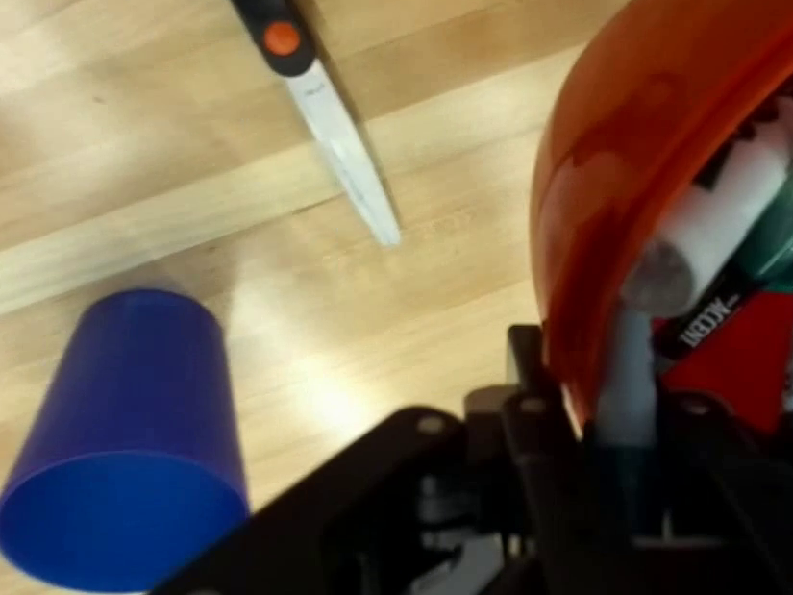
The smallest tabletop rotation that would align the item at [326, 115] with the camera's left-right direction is 68 deg.
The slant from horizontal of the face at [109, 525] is 83 deg.
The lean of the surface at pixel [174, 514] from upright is 9 deg.
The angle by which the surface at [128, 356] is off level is 82 deg.
